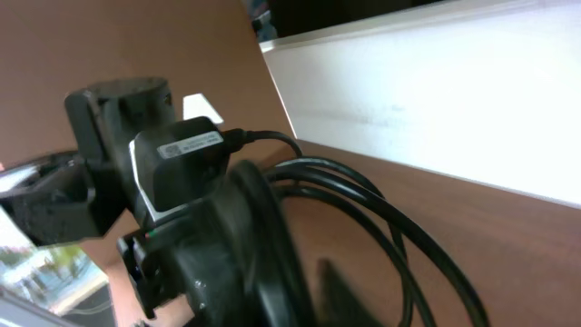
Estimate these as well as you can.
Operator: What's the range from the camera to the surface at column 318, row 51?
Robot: Roughly 0.866 meters
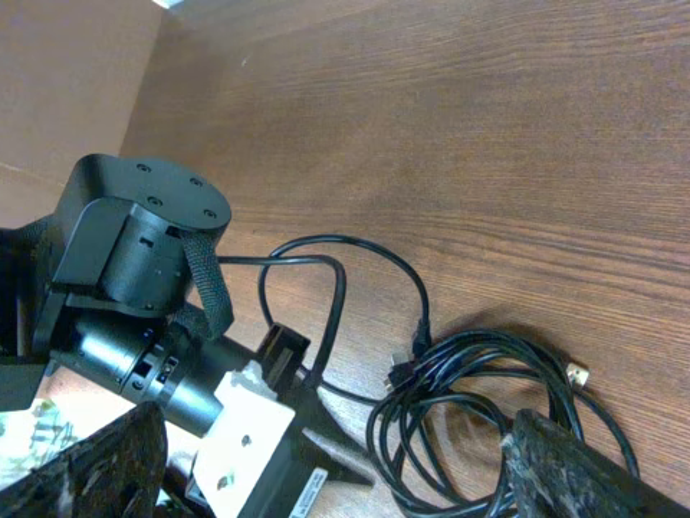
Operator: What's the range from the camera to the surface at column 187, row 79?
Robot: Roughly 0.811 meters
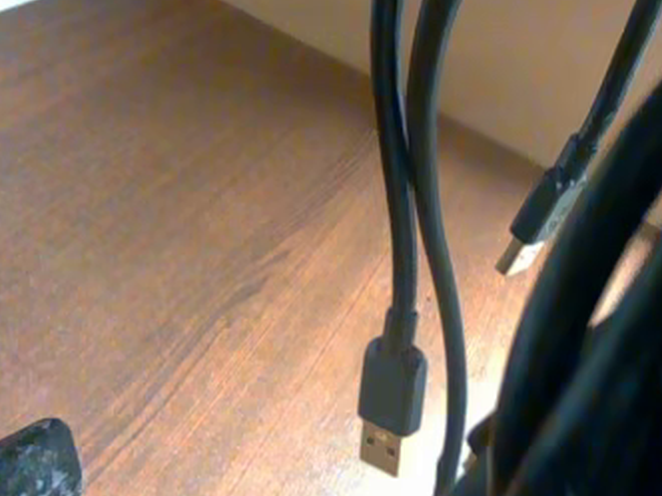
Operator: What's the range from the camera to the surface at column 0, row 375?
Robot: Roughly 0.449 meters
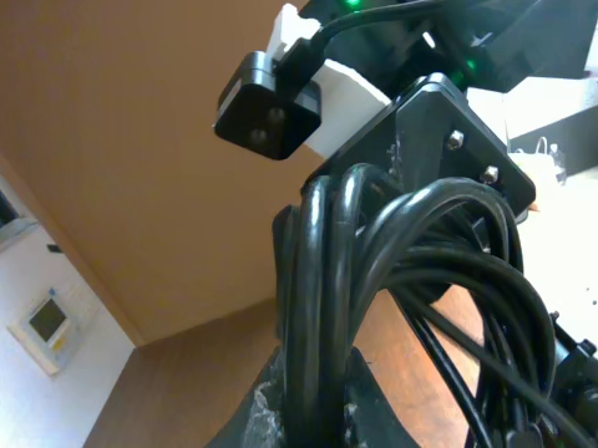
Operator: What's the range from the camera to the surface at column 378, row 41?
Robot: Roughly 0.234 meters
